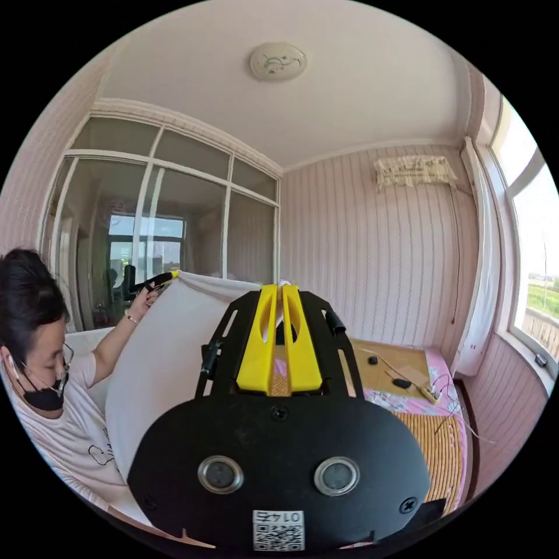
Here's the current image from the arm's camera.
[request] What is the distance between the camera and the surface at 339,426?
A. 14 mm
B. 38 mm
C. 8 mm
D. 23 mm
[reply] B.
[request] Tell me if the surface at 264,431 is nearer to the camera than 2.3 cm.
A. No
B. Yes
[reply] A.
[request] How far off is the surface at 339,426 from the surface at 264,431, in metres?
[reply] 0.024 m
